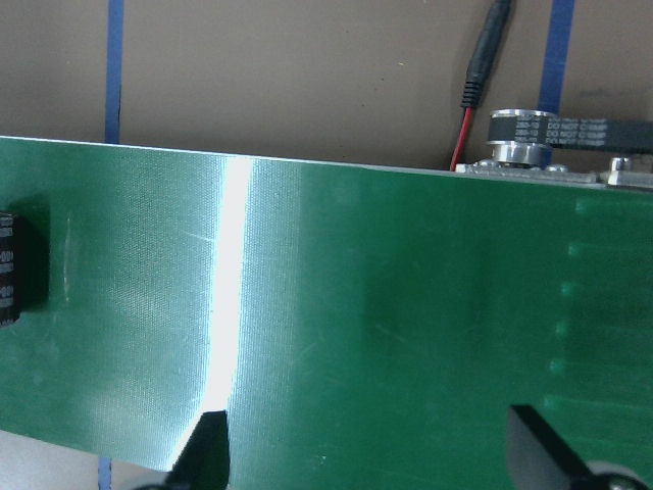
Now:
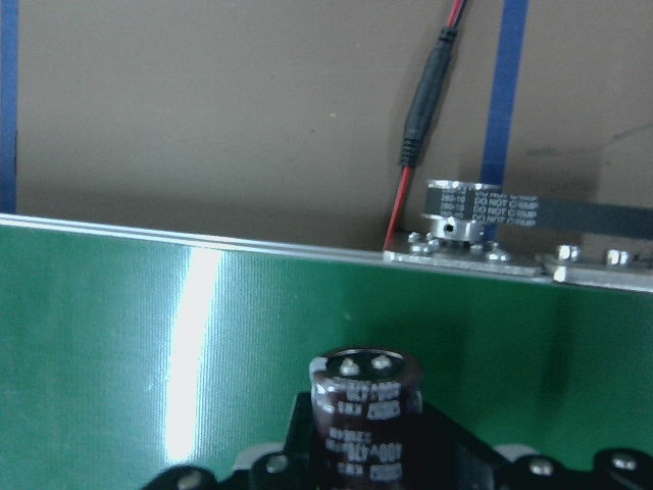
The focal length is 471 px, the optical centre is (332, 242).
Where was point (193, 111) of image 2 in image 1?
[276, 64]
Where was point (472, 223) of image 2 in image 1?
[532, 146]
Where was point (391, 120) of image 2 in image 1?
[454, 68]
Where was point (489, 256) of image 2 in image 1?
[549, 169]
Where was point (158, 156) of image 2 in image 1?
[244, 105]
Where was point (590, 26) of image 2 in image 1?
out of view
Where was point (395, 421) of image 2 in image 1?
moved
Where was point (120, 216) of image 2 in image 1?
hidden
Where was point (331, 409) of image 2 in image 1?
moved
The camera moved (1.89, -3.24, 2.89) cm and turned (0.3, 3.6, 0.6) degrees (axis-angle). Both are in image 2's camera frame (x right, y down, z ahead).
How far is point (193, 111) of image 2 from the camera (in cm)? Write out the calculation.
Match in image 1: (276, 64)
Lens distortion: small
With the camera's turn undone = (276, 64) rotated by (-0.3, -3.6, -0.6) degrees = (244, 66)
Disparity in x = 244 - 193 = 51 px
Pixels from centre = 244 - 332 = -88 px
Depth = (focal length * move right - pixels from centre * move ahead) / disparity = (471 * 1.89 - (-88) * 2.89) / 51 = (890.19 - (-254.32)) / 51 = 1144.51 / 51 = 22.4 cm
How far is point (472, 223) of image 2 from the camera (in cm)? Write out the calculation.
Match in image 1: (532, 146)
Lens distortion: small
With the camera's turn undone = (532, 146) rotated by (-0.3, -3.6, -0.6) degrees = (497, 149)
Disparity in y = 149 - 223 = -74 px
Pixels from centre = 149 - 242 = -93 px
Depth = (focal length * move down - pixels from centre * move ahead) / disparity = (471 * (-3.24) - (-93) * 2.89) / (-74) = (-1526.04 - (-268.77)) / (-74) = -1257.27 / (-74) = 17.0 cm
